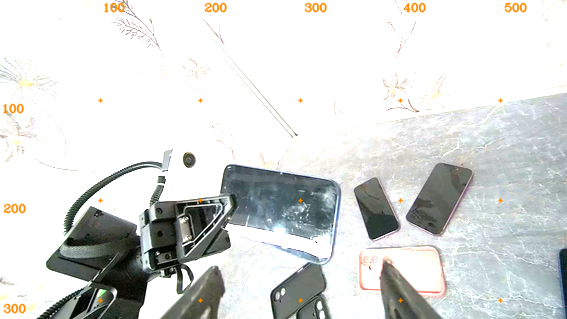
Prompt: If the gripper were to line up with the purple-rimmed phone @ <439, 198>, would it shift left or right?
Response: Right

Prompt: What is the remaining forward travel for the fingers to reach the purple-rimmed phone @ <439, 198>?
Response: Approximately 280 millimetres

